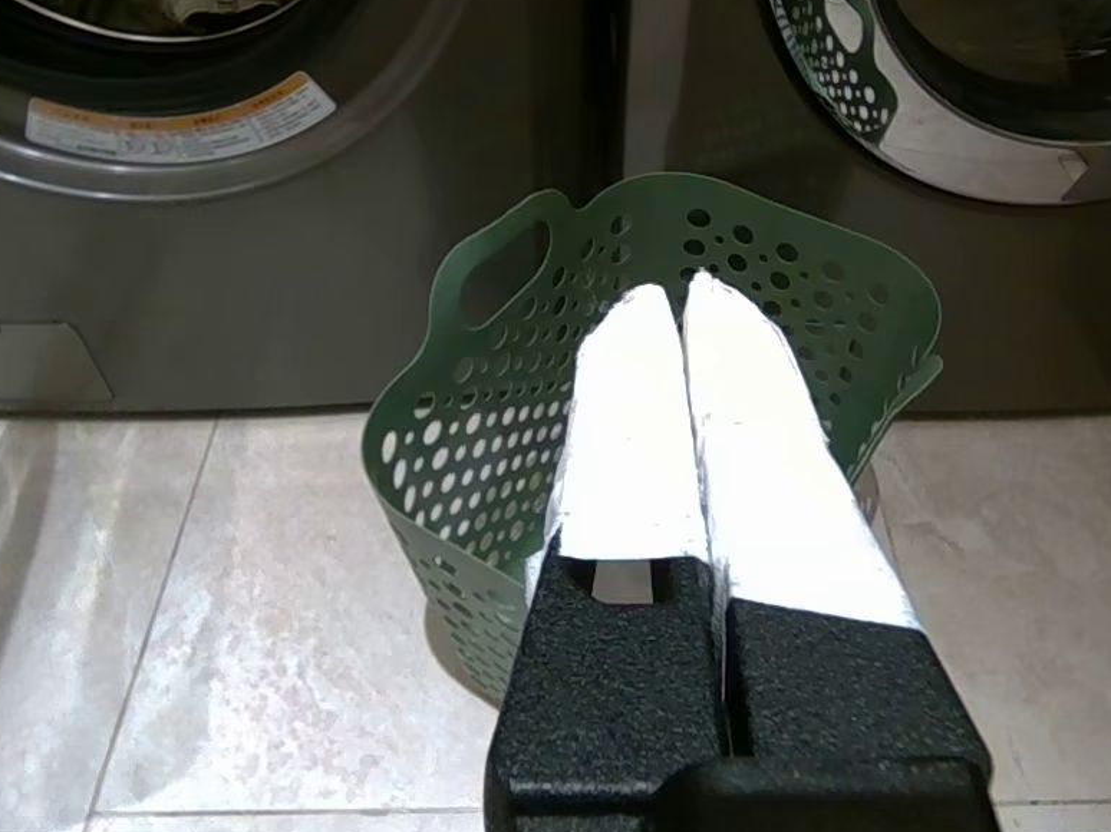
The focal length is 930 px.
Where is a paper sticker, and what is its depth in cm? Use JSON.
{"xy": [226, 132], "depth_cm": 72.6}
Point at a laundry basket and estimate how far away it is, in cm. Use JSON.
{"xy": [467, 419], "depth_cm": 68.2}
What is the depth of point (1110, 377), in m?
0.924
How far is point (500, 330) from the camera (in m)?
0.674
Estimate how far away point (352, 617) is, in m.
0.807
